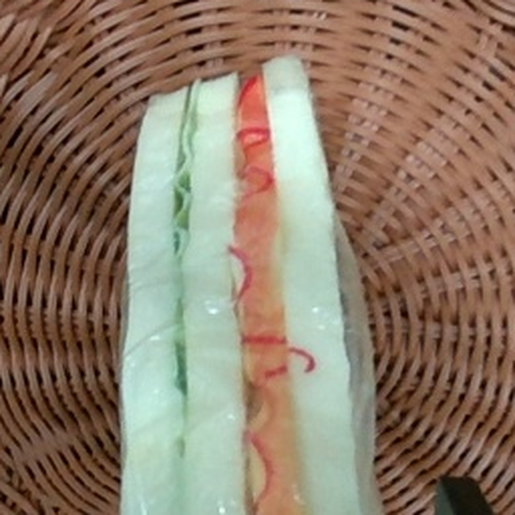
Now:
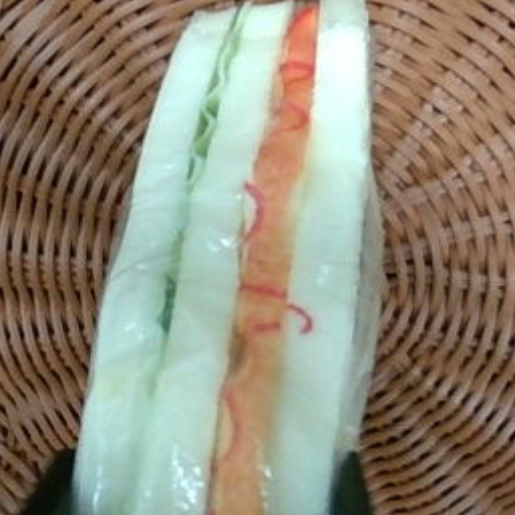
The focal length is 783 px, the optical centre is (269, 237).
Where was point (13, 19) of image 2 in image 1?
[18, 90]
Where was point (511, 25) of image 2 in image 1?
[477, 98]
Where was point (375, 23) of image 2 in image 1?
[351, 96]
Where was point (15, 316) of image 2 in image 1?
[20, 364]
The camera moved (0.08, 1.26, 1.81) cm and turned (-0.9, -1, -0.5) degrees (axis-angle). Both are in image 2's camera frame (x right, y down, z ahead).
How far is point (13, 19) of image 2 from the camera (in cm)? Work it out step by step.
Same point in image 1: (18, 90)
Lens distortion: small
Corrected for the turn = (18, 90) rotated by (0.9, 1, 0.5) degrees = (34, 76)
Disparity in y = 76 - 19 = 57 px
Pixels from centre = 76 - 237 = -161 px
Depth = (focal length * move down - pixels from centre * move ahead) / disparity = (783 * 1.26 - (-161) * 1.81) / 57 = (986.58 - (-291.41)) / 57 = 1277.99 / 57 = 22.4 cm
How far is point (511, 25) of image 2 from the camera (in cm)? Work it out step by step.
Same point in image 1: (477, 98)
Lens distortion: small
Corrected for the turn = (477, 98) rotated by (0.9, 1, 0.5) degrees = (494, 86)
Disparity in y = 86 - 25 = 61 px
Pixels from centre = 86 - 237 = -151 px
Depth = (focal length * move down - pixels from centre * move ahead) / disparity = (783 * 1.26 - (-151) * 1.81) / 61 = (986.58 - (-273.31)) / 61 = 1259.89 / 61 = 20.7 cm
